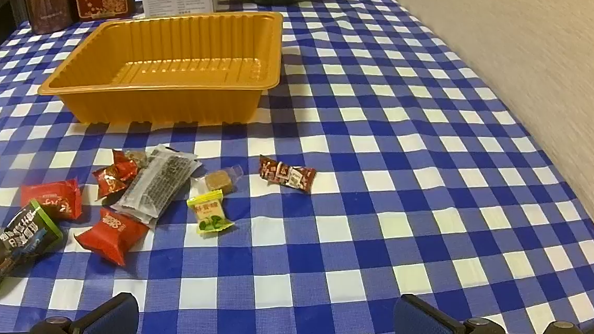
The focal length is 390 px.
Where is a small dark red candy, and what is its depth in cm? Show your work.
Location: (287, 173)
Opposite edges: (259, 167), (313, 181)
Size in pixels = √((313 - 259)² + (181 - 167)²) = 56 px
Physical size ≈ 5.2 cm
Distance = focal length × physical size / size in pixels = 390 × 5.2 / 56 = 36.2 cm
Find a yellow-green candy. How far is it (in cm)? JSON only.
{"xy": [210, 212], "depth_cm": 32.2}
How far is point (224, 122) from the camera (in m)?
0.43
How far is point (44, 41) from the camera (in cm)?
61.8
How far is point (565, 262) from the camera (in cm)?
29.1
